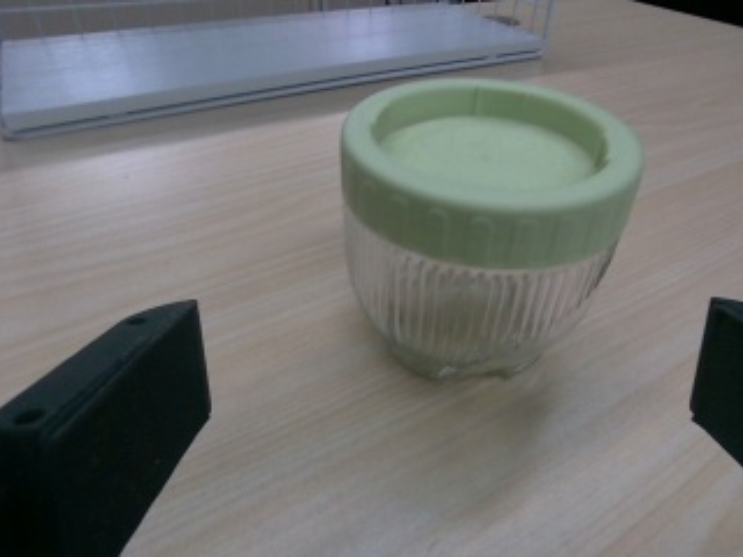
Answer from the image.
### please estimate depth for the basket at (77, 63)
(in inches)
13.5 in

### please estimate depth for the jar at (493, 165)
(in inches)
5.5 in

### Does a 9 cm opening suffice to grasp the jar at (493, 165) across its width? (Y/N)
Y

